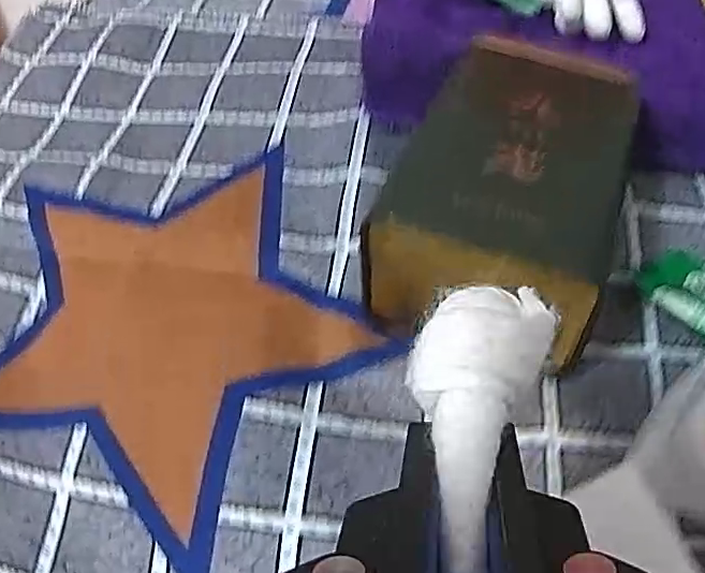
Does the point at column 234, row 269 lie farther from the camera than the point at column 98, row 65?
Nope.
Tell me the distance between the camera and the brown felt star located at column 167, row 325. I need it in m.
0.252 m.
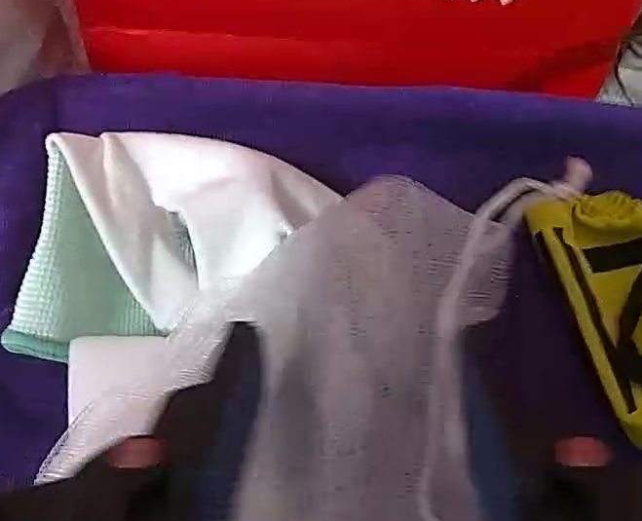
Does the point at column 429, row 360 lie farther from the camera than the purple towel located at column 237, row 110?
Nope.
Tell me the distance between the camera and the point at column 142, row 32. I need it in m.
0.203 m.
